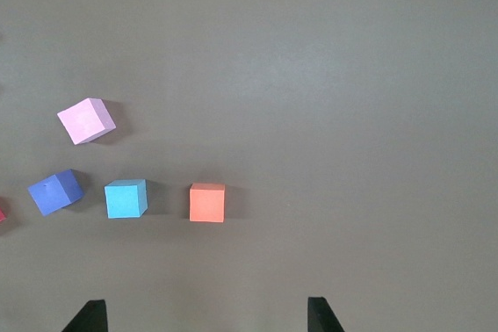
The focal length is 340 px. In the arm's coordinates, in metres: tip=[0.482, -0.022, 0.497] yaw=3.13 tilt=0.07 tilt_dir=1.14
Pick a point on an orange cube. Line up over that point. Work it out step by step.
Orange cube: pixel (205, 196)
Where the gripper would land: (229, 165)
Error right in the image ≈ -0.041 m
Error up in the image ≈ -0.048 m
Image right, in the arm's axes = (cos(yaw), sin(yaw)) = (cos(3.13), sin(3.13)) = (-1.000, 0.012)
Image up, in the arm's axes = (-sin(yaw), cos(yaw)) = (-0.012, -1.000)
Move = error right × image right + error up × image up = -0.041 × (-1.000, 0.012) + (-0.048) × (-0.012, -1.000) = (0.042, 0.048) m
New position = tip + move = (0.482, -0.022) + (0.042, 0.048) = (0.524, 0.026) m
Distance to move = √(0.042² + 0.048²) = 0.064 m
Already lined up (within 0.02 m)? 0.064 ≥ 0.02, so no
